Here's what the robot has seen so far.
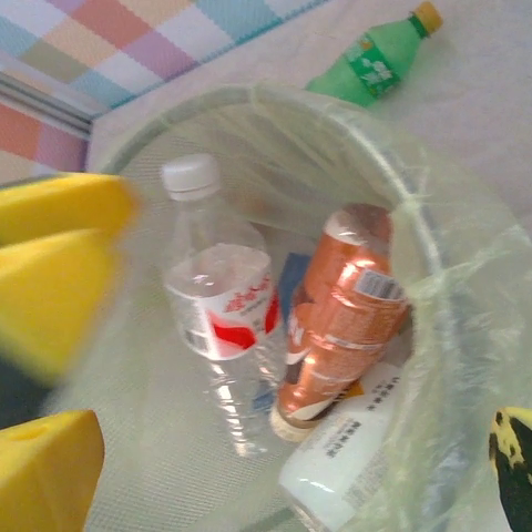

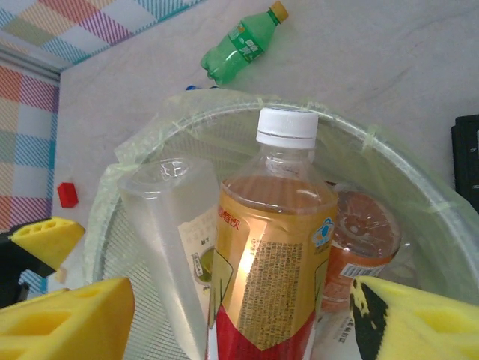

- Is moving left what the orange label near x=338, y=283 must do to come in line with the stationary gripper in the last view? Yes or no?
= Yes.
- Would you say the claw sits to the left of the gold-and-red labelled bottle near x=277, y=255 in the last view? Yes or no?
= Yes.
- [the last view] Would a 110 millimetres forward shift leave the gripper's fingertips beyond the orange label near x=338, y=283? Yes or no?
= Yes.
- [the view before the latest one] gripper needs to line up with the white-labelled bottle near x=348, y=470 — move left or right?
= right
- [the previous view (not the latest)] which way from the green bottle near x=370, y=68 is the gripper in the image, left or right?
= left
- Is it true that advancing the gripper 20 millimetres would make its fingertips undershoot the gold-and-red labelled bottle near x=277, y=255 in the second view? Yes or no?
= Yes.
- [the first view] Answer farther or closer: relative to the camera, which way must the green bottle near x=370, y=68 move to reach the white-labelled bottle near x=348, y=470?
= closer
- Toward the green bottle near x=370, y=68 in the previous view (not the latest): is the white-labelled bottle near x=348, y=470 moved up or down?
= up
